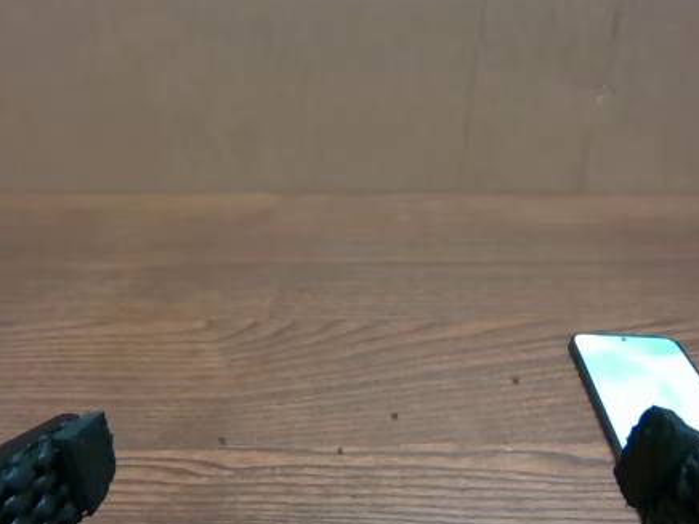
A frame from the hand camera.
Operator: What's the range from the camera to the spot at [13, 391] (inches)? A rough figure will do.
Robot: 13 in
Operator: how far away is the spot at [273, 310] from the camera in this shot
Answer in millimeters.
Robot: 420 mm
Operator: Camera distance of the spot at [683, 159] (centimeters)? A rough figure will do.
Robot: 62 cm
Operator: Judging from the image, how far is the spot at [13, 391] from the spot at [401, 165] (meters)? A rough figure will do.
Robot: 0.45 m
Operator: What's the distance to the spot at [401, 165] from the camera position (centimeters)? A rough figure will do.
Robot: 62 cm
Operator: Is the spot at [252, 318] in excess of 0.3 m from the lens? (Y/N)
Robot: Y
